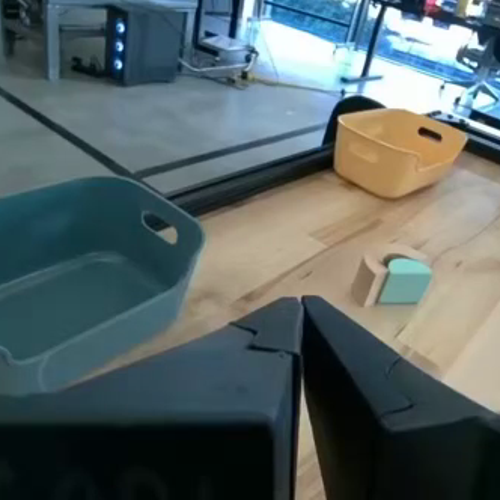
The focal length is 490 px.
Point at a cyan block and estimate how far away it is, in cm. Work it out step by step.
Location: (410, 274)
Edges: (400, 304), (412, 260)
Size in pixels = sqrt((412 - 400)^2 + (304 - 260)^2) = 46 px
Physical size: about 3.4 cm
Depth = focal length * physical size / size in pixels = 490 * 3.4 / 46 = 36.2 cm
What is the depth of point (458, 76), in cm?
430.9
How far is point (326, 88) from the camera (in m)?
4.223
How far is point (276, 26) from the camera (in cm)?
490.1
